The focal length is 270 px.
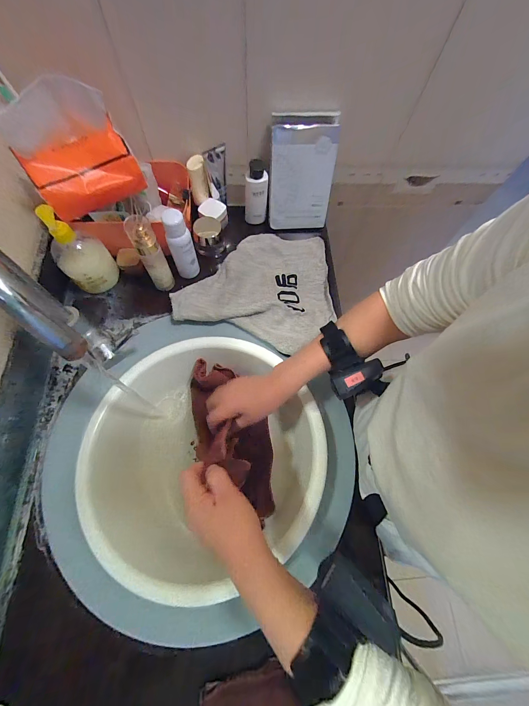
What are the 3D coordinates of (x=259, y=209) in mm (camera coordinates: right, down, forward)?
(-12, -315, 600)

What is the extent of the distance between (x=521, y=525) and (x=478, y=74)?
67.6cm

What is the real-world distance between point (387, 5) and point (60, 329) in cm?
51.8

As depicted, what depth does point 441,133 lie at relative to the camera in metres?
0.538

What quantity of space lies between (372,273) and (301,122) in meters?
0.507

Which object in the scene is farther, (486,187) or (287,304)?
(486,187)

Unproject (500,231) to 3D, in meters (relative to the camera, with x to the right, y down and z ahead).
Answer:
(0.199, -0.103, 0.231)

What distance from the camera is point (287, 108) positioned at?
1.602ft

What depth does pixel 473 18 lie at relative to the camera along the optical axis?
387 mm

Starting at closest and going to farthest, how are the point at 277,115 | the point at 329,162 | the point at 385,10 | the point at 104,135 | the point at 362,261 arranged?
the point at 385,10 < the point at 104,135 < the point at 277,115 < the point at 329,162 < the point at 362,261

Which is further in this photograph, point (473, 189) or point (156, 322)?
point (473, 189)

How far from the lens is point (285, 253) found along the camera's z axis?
597 millimetres

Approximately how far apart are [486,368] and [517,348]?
2.5 cm

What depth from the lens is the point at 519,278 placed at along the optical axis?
0.649ft

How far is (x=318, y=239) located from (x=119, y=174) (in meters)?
0.401

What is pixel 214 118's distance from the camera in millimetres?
521

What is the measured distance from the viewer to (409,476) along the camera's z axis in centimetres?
27.9

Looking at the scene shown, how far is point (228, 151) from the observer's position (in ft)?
2.022

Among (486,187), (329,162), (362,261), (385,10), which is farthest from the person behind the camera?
(362,261)

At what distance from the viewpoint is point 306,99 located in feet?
1.543

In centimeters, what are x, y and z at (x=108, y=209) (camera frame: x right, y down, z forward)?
(-27.7, -25.5, 48.7)

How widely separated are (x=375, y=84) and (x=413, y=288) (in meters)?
0.389

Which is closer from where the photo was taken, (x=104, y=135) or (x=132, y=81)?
(x=104, y=135)
